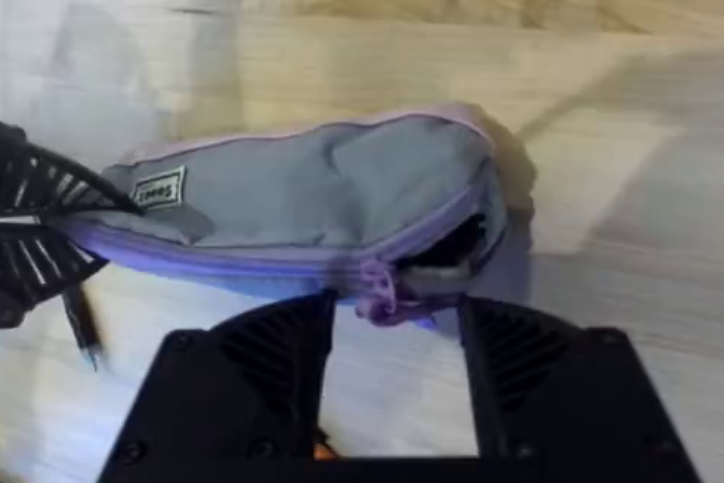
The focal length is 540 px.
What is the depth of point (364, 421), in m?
0.32
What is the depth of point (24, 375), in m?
0.42
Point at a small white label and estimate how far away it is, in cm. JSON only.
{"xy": [158, 189], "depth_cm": 26.6}
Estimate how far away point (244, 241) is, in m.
0.22
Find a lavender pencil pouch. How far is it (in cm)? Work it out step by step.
Pixel: (352, 207)
Edge pixels: (110, 258), (502, 202)
Apparent span = sqrt((502 - 110)**2 + (258 - 202)**2) = 396 px
Physical span ~ 16.9 cm
Depth = focal length * physical span / apparent span = 540 * 16.9 / 396 = 23.0 cm
